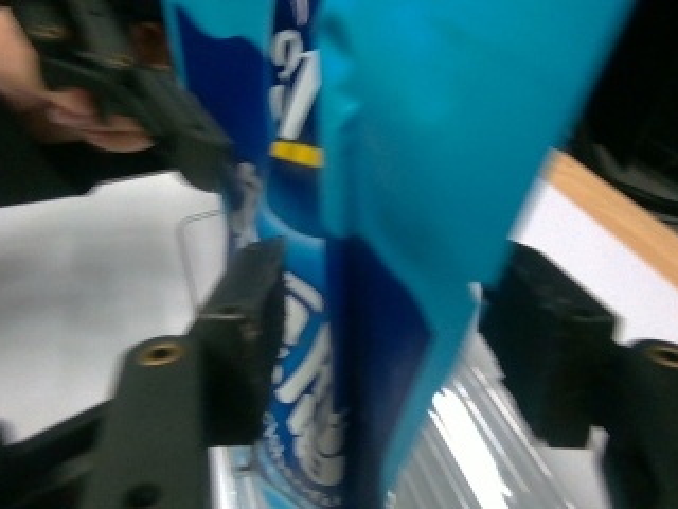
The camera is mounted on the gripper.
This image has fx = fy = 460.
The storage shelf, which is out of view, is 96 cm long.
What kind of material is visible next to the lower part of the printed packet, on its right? Clear, ribbed plastic is next to the lower part of the packet.
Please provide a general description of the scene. A glossy blue packet with white lettering stands between the black fingers of a gripper, above a white surface. Clear, ribbed plastic is visible near the bottom of the view. Part of a person's hand appears at the upper left, and a light brown edge is visible on the right.
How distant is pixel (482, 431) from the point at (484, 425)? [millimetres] about 4 mm
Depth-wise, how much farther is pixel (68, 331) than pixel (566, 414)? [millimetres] about 245 mm
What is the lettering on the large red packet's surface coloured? The packet is blue rather than red, and its lettering is mainly white.
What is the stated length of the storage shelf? 96 cm
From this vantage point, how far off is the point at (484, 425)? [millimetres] about 267 mm
